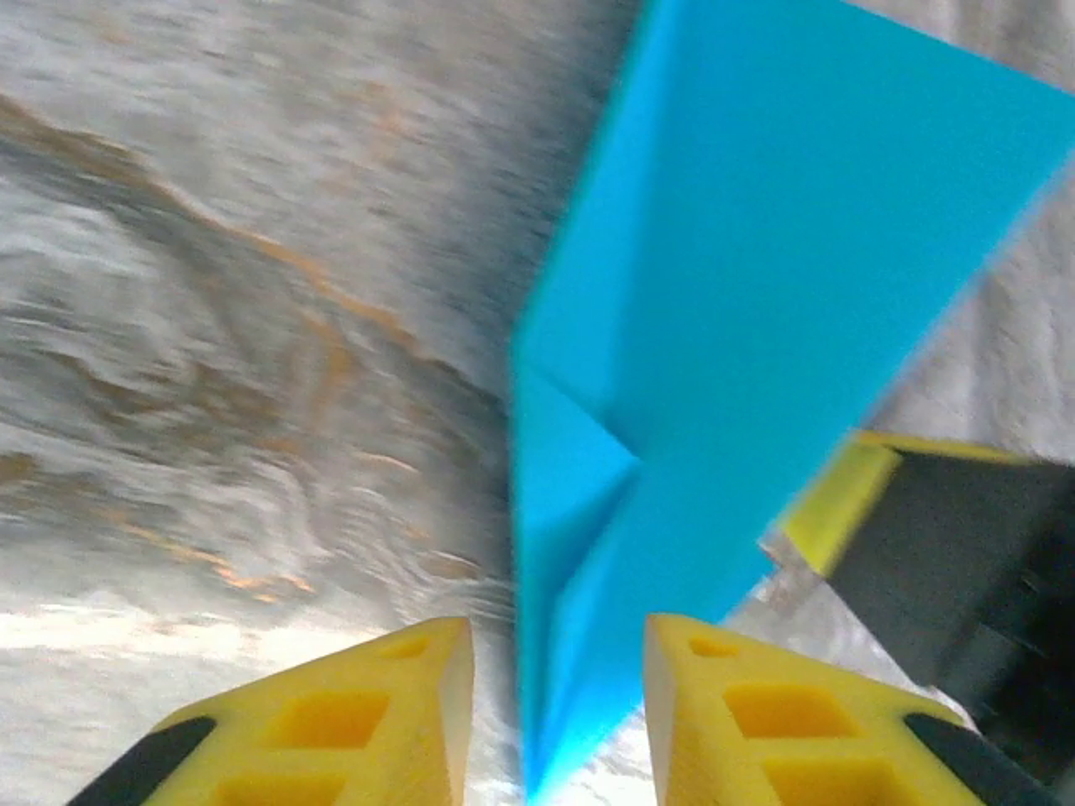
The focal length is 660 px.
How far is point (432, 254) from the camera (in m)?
0.124
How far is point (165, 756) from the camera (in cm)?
5.8
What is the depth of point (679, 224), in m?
0.123
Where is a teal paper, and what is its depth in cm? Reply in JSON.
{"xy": [808, 168], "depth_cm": 11.4}
